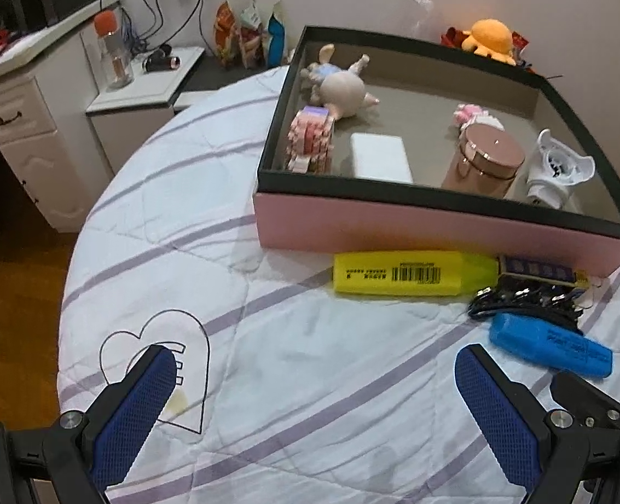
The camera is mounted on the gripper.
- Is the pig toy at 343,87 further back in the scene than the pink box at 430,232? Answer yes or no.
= yes
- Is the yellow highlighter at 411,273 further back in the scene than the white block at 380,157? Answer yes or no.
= no
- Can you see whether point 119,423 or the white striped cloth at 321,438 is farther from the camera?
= white striped cloth at 321,438
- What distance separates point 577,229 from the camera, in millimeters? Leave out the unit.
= 165
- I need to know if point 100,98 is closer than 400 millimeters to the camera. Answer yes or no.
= no
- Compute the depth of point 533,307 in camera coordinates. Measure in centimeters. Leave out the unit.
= 17.8
